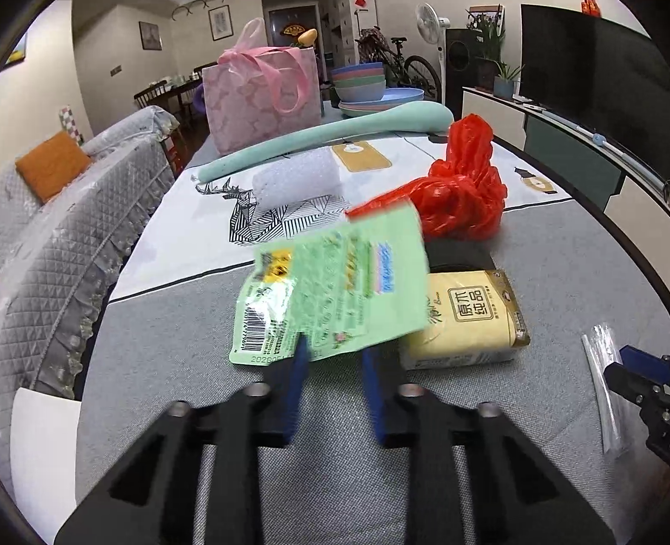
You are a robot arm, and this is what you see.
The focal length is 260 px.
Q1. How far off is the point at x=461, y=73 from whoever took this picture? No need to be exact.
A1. Roughly 51 inches from the viewpoint.

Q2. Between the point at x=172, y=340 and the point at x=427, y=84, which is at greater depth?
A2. The point at x=427, y=84, I'd say.

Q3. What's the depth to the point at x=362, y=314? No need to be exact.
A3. The point at x=362, y=314 sits about 5 inches away.

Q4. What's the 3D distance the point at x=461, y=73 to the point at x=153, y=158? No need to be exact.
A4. Straight line: 81 inches.

